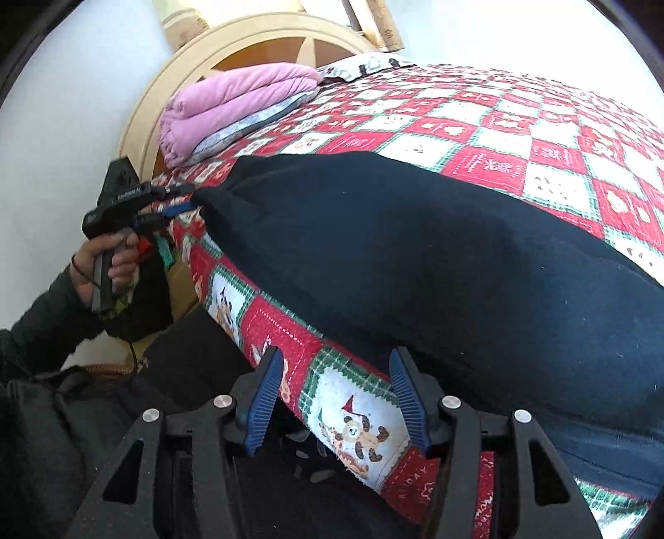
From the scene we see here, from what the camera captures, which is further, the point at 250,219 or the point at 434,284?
the point at 250,219

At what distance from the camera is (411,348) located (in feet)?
0.447

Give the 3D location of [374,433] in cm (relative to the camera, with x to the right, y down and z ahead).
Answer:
(2.4, 8.7, 13.2)

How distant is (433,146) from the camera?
10.28 inches

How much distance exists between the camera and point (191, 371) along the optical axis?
0.238 meters

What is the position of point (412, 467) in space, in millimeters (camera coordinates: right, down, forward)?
(44, 102, 111)

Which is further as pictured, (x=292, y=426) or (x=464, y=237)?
(x=292, y=426)

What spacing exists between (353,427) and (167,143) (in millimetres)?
905

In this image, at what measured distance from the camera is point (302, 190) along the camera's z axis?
0.239 meters

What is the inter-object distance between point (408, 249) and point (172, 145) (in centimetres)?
73.9

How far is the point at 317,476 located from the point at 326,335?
170 millimetres

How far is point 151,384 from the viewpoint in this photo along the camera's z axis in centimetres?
22.9

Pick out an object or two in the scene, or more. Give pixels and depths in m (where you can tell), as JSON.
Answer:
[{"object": "folded pink blanket", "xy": [237, 104], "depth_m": 0.572}, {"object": "cream headboard", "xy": [257, 46]}, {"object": "pants", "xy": [415, 257], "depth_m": 0.160}]

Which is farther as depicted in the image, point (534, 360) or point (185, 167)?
point (185, 167)

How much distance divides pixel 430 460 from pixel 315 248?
0.168 meters

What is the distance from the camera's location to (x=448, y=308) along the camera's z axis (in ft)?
0.446

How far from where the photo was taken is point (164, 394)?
8.52 inches

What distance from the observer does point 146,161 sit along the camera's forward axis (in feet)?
2.369
